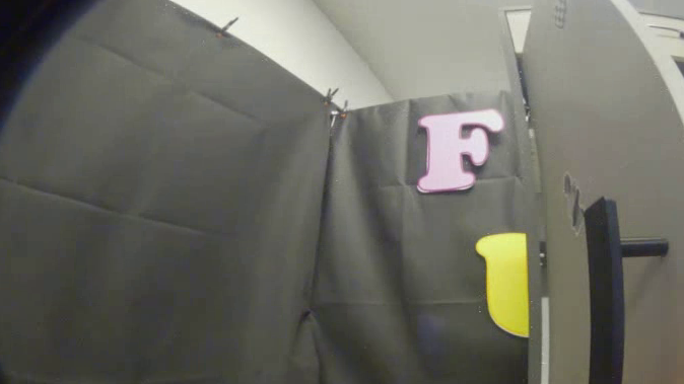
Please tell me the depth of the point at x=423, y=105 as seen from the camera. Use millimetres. Roughly 1343 millimetres.
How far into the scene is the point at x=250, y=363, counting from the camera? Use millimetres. The camera is 795 millimetres from the point at x=250, y=363.
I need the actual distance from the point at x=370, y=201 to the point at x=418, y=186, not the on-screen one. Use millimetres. That's roughly 184 millimetres.
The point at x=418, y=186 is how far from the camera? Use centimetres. 114.8 centimetres from the camera.
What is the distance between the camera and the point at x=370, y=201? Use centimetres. Roughly 119.5 centimetres.
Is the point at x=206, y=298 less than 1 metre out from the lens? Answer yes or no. yes
